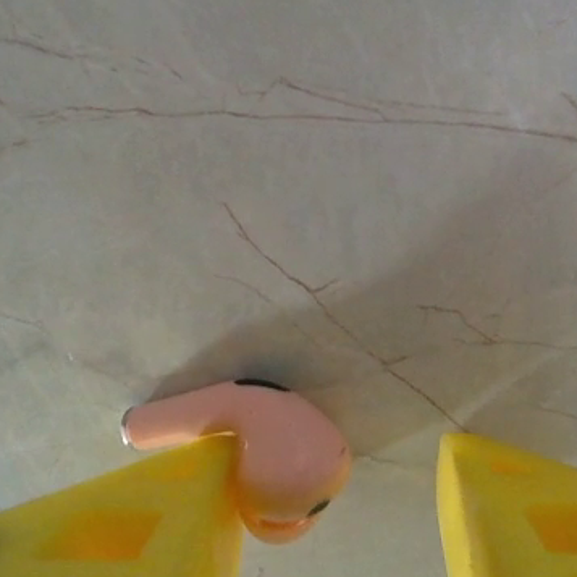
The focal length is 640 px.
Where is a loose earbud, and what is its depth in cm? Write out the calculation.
Pixel: (256, 451)
Opposite edges: (179, 395), (329, 502)
Size in pixels = sqrt((329 - 179)^2 + (502 - 395)^2) = 184 px
Physical size: about 2.5 cm
Depth = focal length * physical size / size in pixels = 640 * 2.5 / 184 = 8.7 cm
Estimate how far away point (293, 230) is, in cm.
7.9
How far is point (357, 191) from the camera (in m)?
0.077
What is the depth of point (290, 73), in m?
0.072
